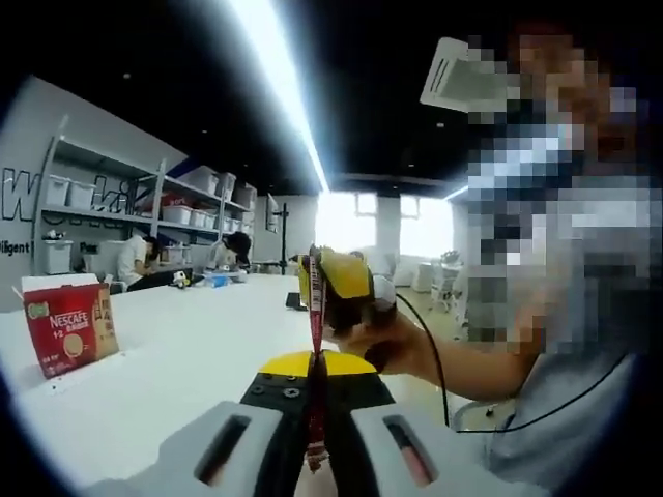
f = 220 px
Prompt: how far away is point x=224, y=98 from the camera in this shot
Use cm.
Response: 183.1

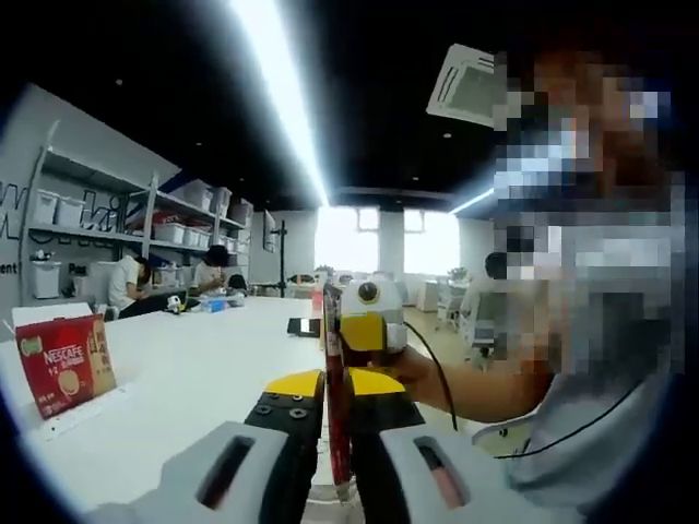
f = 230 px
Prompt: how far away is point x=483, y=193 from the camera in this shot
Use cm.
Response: 366.6

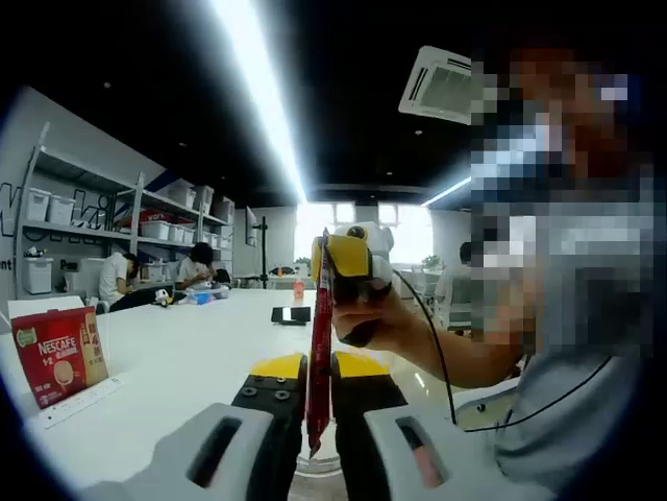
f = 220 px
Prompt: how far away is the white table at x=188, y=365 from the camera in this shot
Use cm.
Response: 41.7

